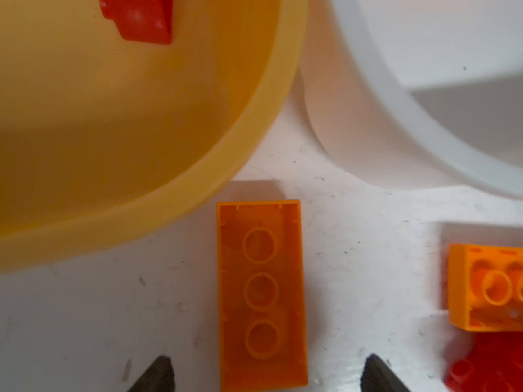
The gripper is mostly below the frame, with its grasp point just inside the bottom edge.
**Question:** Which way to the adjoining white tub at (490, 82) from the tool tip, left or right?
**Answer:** right

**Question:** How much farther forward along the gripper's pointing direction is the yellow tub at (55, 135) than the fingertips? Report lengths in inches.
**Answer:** approx. 1.9 inches

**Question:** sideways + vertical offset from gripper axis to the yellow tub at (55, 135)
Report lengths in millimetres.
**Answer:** left by 81 millimetres; up by 64 millimetres

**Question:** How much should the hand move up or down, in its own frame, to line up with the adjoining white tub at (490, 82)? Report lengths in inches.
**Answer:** up by 3.1 inches

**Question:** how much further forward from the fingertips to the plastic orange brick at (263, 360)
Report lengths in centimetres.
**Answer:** approx. 0.6 centimetres

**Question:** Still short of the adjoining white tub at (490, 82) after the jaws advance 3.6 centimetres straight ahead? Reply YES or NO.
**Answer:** YES

